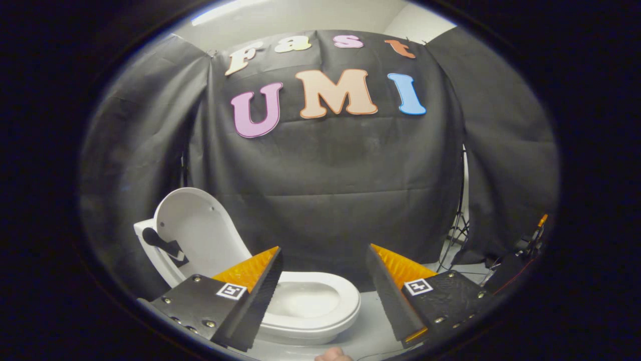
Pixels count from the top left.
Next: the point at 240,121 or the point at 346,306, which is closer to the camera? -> point at 346,306
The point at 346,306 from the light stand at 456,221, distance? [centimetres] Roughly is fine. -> 89
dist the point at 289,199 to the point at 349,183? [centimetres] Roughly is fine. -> 29
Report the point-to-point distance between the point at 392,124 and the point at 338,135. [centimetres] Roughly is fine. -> 27
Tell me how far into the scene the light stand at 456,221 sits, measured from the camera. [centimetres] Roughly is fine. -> 77
